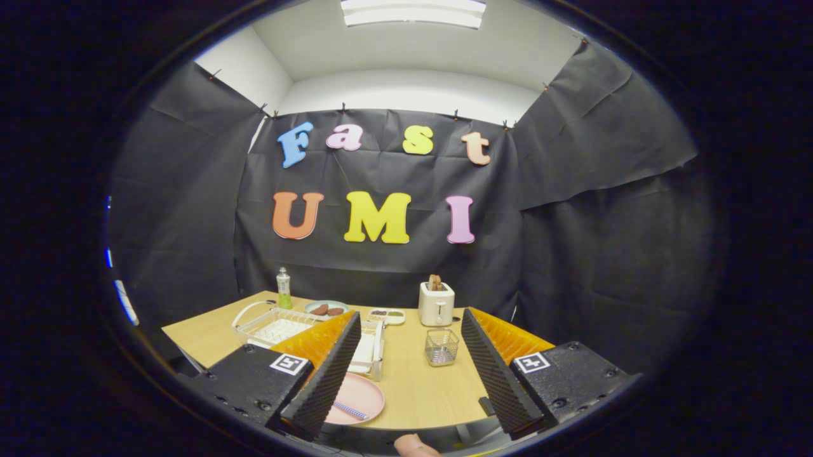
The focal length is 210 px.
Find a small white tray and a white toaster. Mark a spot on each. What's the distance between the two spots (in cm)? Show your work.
Small white tray: at (387, 316), depth ≈ 80.0 cm
White toaster: at (436, 303), depth ≈ 73.2 cm
Difference in the image plane ≈ 22.2 cm
Depth difference = 80.0 - 73.2 = 6.8 cm
Straight-line distance = sqrt(difference in the image plane^2 + depth difference^2) = sqrt(22.2^2 + 6.8^2) = 23.2 cm
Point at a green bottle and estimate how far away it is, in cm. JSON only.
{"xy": [284, 288], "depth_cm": 72.7}
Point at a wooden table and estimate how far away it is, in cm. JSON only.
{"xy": [419, 380], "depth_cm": 35.5}
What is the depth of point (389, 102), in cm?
115.2
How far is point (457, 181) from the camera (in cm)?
116.8
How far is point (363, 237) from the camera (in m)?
1.07
